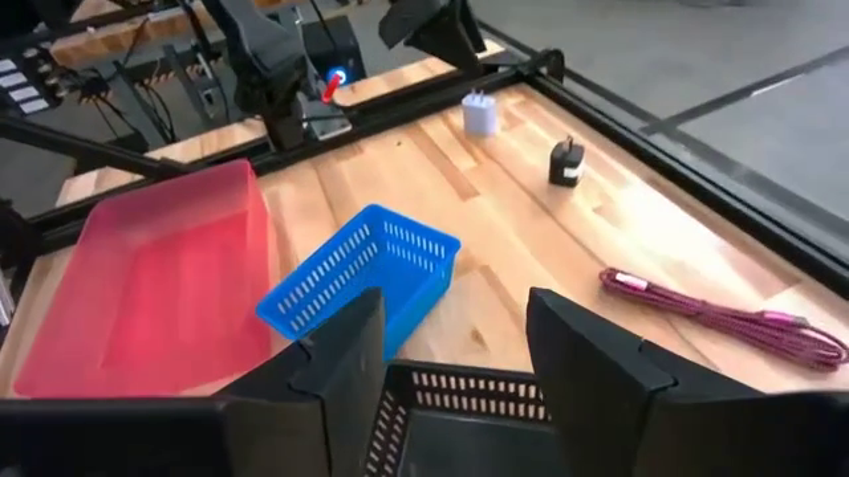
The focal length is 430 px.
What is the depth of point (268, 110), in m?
0.56
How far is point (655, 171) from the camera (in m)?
0.48
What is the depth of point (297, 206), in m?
0.55
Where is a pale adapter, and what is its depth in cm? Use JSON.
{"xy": [479, 113], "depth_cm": 57.2}
